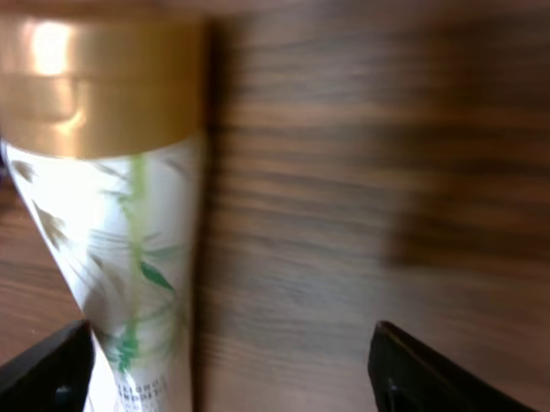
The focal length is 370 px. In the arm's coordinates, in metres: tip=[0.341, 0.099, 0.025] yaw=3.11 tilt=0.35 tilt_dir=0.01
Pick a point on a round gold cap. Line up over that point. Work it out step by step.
Round gold cap: pixel (93, 69)
Going straight down, the gripper lands at: (266, 265)
Error right in the image ~ -0.032 m
Error up in the image ~ 0.064 m
Image right, in the arm's axes = (cos(yaw), sin(yaw)) = (cos(3.11), sin(3.11)) = (-1.000, 0.032)
Image up, in the arm's axes = (-sin(yaw), cos(yaw)) = (-0.032, -1.000)
Move = error right * image right + error up * image up = -0.032 * (-1.000, 0.032) + 0.064 * (-0.032, -1.000) = (0.030, -0.065) m
Target = tip + move = (0.341, 0.099) + (0.030, -0.065) = (0.371, 0.034) m
Distance to move = sqrt(0.030**2 + (-0.065)**2) = 0.072 m
Lined up before moving (within 0.02 m)? 0.072 >= 0.02, so no
